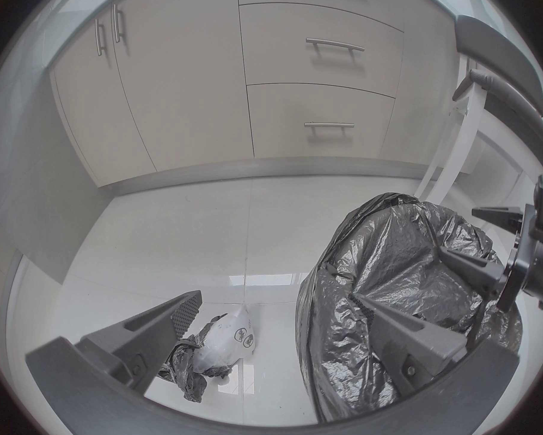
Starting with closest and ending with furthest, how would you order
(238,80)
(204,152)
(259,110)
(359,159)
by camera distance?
(238,80) < (259,110) < (204,152) < (359,159)

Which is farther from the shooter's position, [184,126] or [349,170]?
[349,170]

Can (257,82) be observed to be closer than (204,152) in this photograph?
Yes

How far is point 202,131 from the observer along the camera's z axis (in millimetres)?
407

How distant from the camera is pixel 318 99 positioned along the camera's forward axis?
356 millimetres

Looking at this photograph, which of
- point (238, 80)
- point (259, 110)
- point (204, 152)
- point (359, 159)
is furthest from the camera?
point (359, 159)

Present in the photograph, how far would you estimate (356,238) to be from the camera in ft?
0.32

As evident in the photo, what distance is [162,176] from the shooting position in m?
0.57

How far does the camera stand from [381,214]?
0.366ft

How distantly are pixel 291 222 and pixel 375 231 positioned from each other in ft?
1.13

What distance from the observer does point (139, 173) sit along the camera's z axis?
18.84 inches

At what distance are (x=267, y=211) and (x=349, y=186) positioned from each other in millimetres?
338

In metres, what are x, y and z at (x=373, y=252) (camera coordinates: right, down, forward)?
(0.071, 0.024, 0.095)

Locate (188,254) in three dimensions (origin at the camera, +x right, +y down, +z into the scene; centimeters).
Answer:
(-22.4, 10.0, 37.9)

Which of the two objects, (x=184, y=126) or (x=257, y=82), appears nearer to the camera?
(x=257, y=82)

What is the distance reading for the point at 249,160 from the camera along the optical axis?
0.55 meters

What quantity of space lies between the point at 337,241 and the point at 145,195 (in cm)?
78.7

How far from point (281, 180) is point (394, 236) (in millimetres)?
515

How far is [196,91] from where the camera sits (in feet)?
1.05

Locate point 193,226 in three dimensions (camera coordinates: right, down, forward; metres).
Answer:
(-0.240, 0.028, 0.446)

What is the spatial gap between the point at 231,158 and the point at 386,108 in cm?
53.5

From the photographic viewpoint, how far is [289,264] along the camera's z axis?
0.36m

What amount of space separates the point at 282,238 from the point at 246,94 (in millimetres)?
399
